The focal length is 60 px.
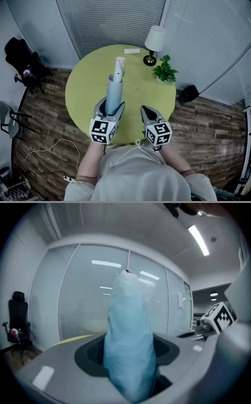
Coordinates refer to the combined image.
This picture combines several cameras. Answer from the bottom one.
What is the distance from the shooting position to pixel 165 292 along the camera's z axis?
125.8 cm

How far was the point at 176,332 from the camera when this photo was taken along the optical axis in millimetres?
1337

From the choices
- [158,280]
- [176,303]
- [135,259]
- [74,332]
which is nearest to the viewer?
[74,332]

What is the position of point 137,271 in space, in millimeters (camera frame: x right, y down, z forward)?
(211, -635, 1064)

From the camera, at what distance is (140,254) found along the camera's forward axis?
3.691 feet

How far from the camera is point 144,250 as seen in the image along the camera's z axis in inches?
46.65

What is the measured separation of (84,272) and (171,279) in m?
2.08

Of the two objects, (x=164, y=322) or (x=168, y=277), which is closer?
(x=164, y=322)

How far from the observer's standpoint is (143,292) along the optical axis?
1062 millimetres

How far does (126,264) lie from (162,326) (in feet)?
4.91

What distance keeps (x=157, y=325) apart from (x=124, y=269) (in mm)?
1291

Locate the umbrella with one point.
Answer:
(130, 347)

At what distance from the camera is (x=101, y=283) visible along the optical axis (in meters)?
0.85

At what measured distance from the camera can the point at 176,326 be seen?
52.56 inches

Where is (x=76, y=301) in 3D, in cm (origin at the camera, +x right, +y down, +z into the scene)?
(-73.7, -2.6, 71.2)

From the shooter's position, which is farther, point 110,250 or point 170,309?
point 170,309

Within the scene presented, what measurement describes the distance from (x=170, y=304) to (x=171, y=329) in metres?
0.66

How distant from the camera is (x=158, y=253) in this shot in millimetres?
1350
